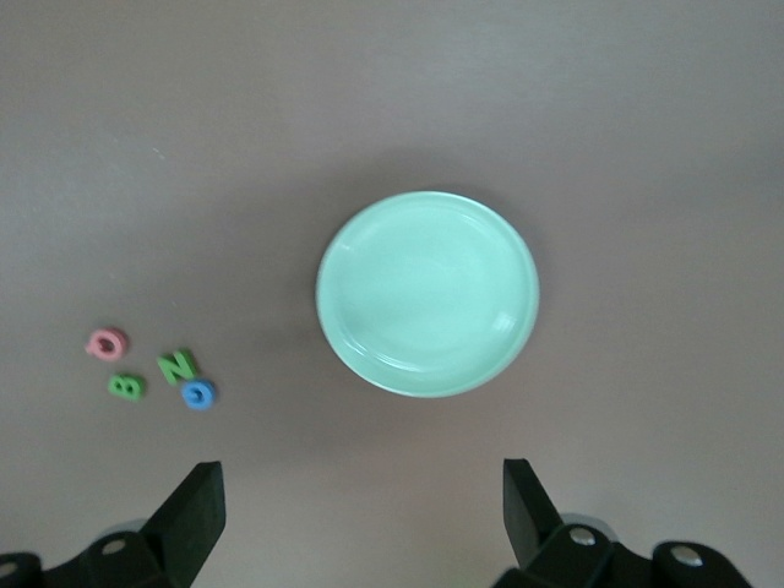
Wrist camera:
Q: how much do i slide the jaws over and up or down so they're lined up on the mint green plate near column 429, row 284
Give it in inches. Round it.
A: Right 2 inches and up 1 inch
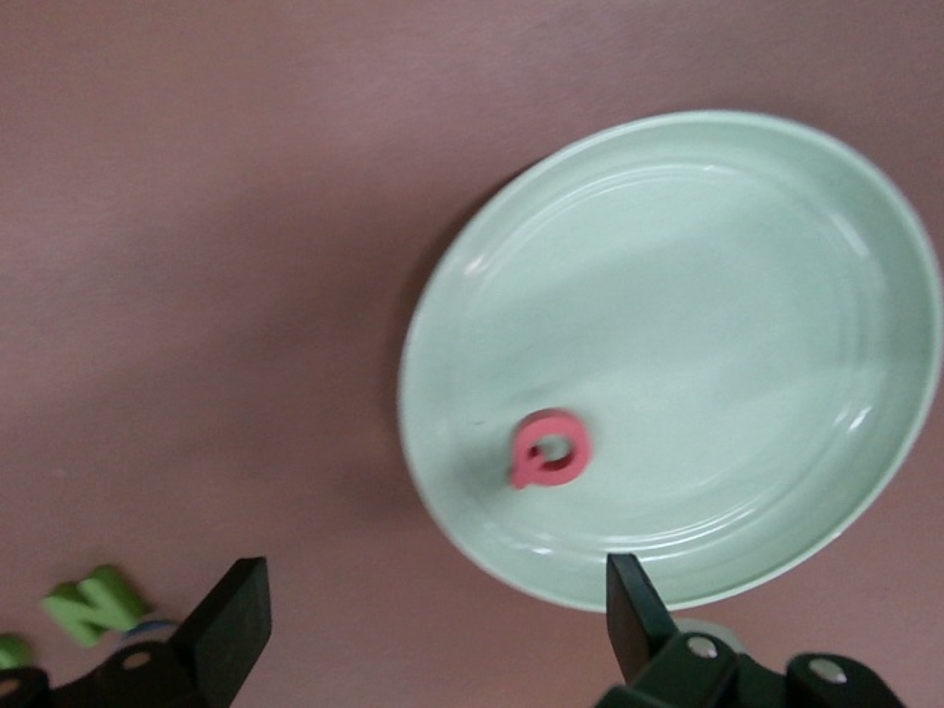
Q: how much do i slide the jaws over and up or down so they're lined up on the pale mint green plate near column 710, row 280
Give it in inches. Round it.
A: Right 4 inches and up 3 inches
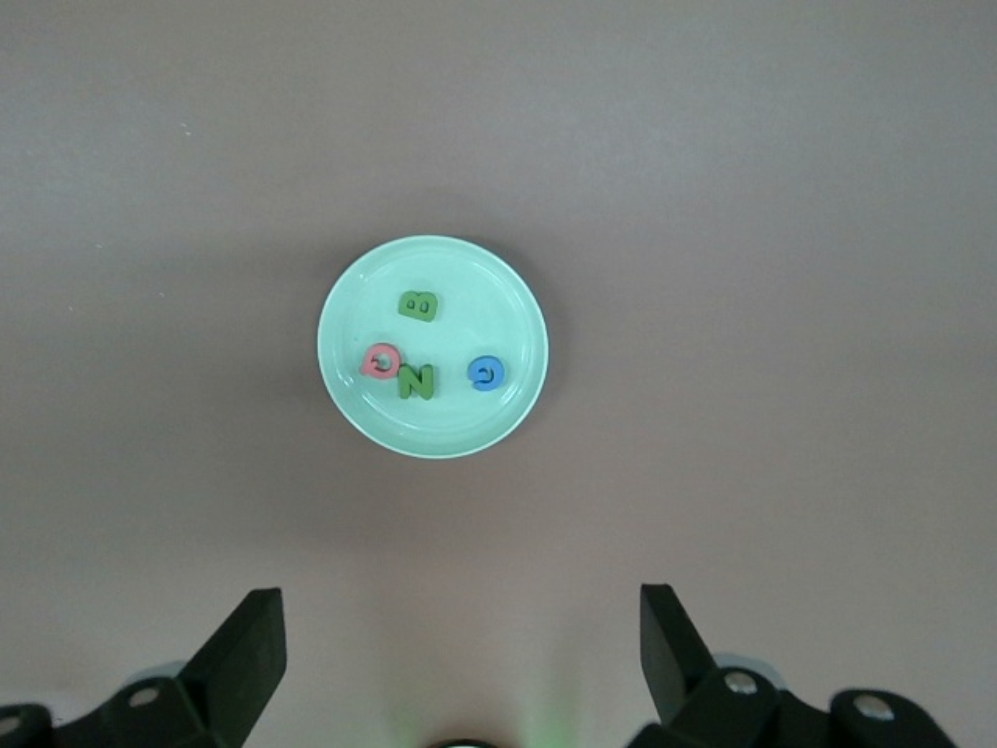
Q: how much do i slide the jaws over and up or down so they're lined up on the mint green plate near column 486, row 310
Give it in inches. Round it.
A: Right 0 inches and up 3 inches
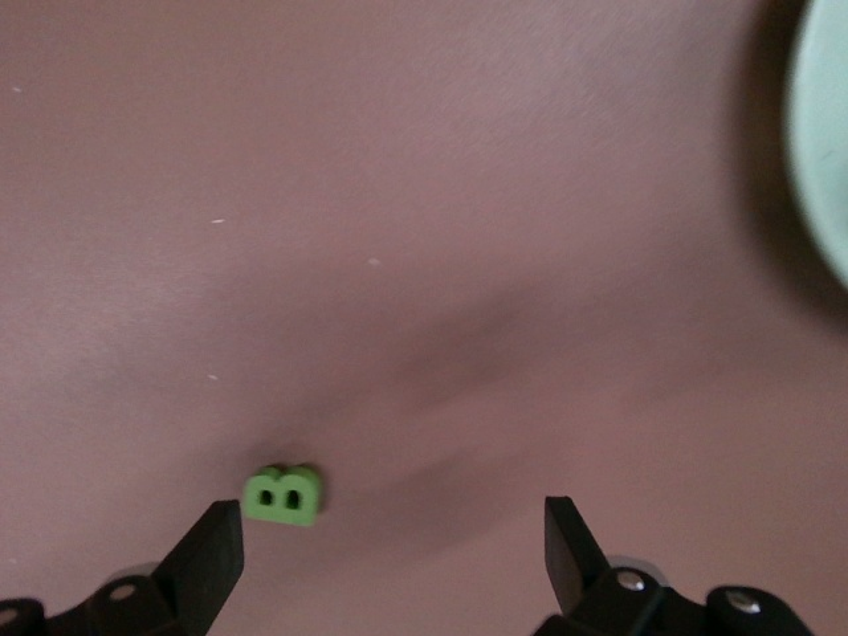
Q: how much do i slide the jaws over and up or down so they're lined up on the pale mint green plate near column 826, row 198
Give it in inches. Round it.
A: Right 6 inches and up 4 inches
